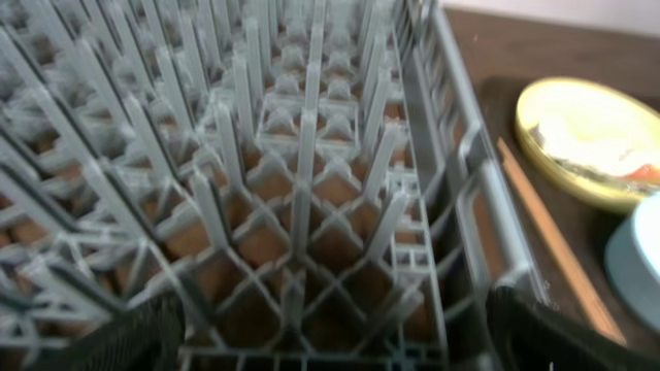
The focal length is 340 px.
[request] How far away from the viewer does the spot at (475,169) sit? Roughly is fine. Answer in a sentence.
[reply] The depth is 205 mm.
[request] Please determine how far apart the spot at (234,110) and the spot at (475,169) are. Roughly is fine. Tell me briefly.
[reply] Best guess: 226 mm.
[request] Checking: how far is the spot at (210,209) from my camera right now? Roughly is fine. Answer in a sentence.
[reply] The spot at (210,209) sits about 195 mm away.
[request] Taking 910 mm as the threshold, is the spot at (633,69) beyond it from the camera? Return a boolean.
[reply] False
